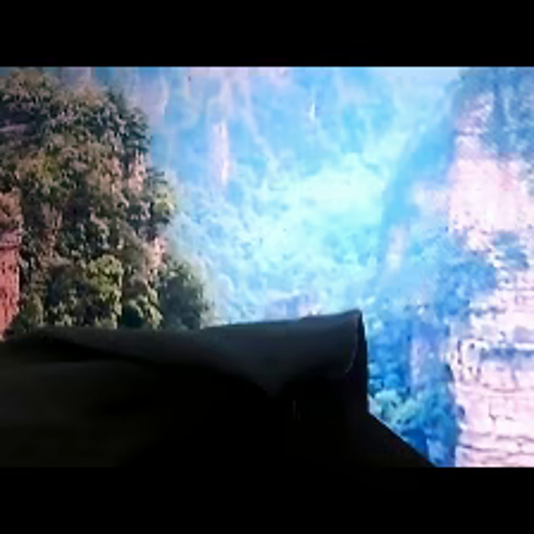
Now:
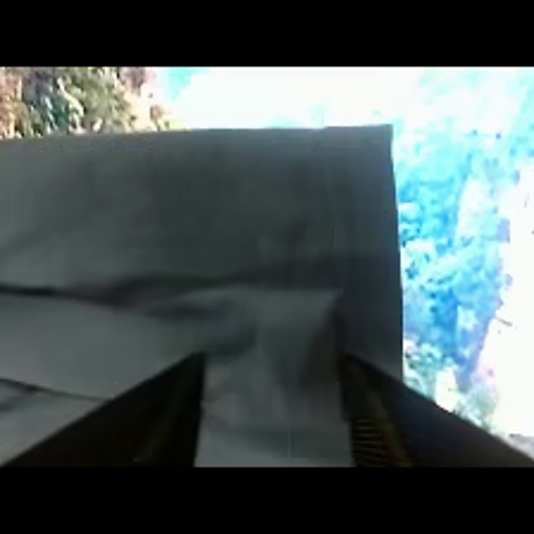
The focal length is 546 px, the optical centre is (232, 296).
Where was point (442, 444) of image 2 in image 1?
on the gripper
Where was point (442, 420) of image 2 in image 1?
on the gripper
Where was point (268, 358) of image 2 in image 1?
out of view
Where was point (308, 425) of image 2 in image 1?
out of view
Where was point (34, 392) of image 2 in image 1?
out of view
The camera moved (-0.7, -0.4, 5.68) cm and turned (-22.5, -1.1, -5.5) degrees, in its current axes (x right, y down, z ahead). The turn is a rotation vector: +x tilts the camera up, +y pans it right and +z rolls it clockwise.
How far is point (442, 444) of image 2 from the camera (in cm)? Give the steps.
Match in image 1: it moves with the camera, so can't triangulate
Depth ~ 11.4 cm
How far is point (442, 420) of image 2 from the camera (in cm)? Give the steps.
Match in image 1: it moves with the camera, so can't triangulate
Depth ~ 12.5 cm
